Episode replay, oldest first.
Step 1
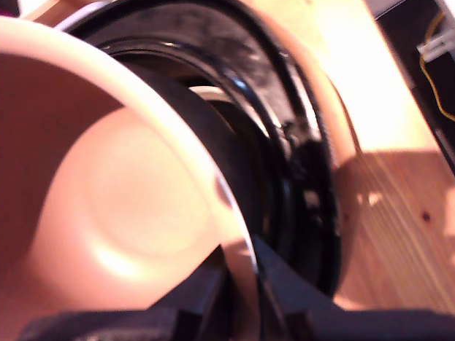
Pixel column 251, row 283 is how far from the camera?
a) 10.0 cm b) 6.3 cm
a)
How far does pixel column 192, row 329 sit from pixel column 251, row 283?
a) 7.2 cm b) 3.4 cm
b)
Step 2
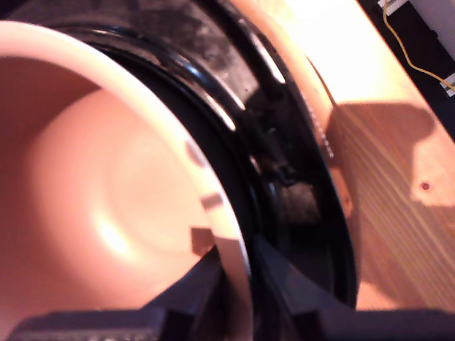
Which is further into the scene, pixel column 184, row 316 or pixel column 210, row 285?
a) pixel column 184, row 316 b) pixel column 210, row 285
b)
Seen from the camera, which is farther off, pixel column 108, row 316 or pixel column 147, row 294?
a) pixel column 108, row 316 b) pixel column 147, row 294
b)
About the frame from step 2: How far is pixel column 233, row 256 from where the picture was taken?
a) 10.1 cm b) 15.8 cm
a)
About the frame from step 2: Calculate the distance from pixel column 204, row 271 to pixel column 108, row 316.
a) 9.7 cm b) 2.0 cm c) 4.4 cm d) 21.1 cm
c)
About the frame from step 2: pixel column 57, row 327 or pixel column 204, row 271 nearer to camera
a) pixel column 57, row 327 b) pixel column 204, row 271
a)
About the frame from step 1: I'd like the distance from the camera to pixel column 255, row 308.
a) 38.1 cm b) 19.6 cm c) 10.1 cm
c)
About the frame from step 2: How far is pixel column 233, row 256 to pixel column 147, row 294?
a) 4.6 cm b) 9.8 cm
b)
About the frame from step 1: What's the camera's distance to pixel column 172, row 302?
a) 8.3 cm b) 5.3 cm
a)
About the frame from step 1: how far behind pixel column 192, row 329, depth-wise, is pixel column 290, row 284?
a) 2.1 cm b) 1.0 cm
a)
